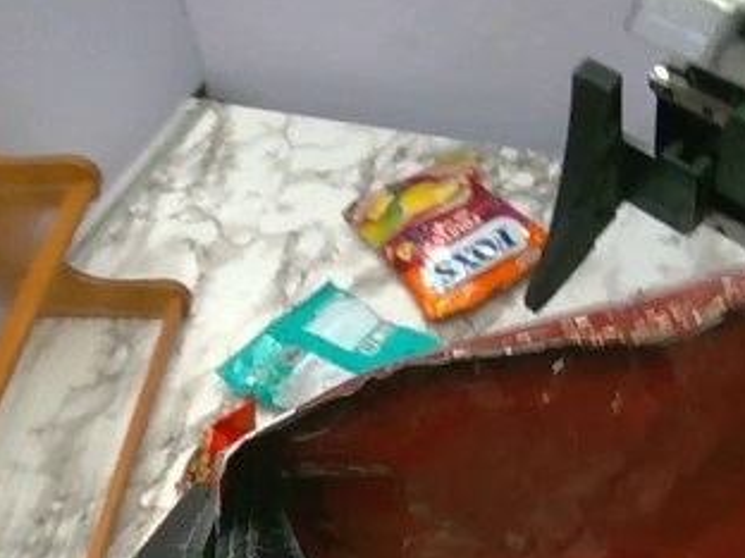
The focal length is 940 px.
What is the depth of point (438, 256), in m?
0.79
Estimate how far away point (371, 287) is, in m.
0.82
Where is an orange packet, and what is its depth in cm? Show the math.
Location: (450, 237)
Edge pixels: (397, 273), (493, 195)
Span in the image = sqrt((493 - 397)^2 + (273 - 195)^2) = 124 px
Real span: about 11.1 cm
Distance = focal length * real span / span in the image = 940 * 11.1 / 124 = 84.1 cm
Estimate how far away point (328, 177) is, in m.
0.93
